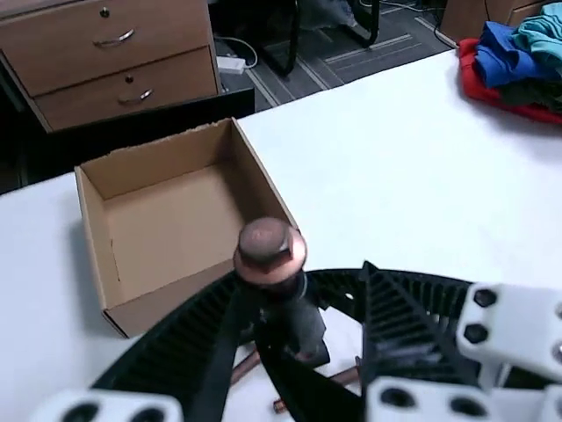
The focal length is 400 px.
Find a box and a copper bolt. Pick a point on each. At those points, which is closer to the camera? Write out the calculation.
Box: at (166, 221), depth ≈ 38.4 cm
Copper bolt: at (270, 245), depth ≈ 11.1 cm
Depths: 11.1 < 38.4
Closer: copper bolt
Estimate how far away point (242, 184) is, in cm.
41.0
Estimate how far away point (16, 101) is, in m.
1.678
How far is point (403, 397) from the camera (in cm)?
7.1
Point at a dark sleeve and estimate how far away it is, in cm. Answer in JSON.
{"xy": [296, 323], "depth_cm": 13.6}
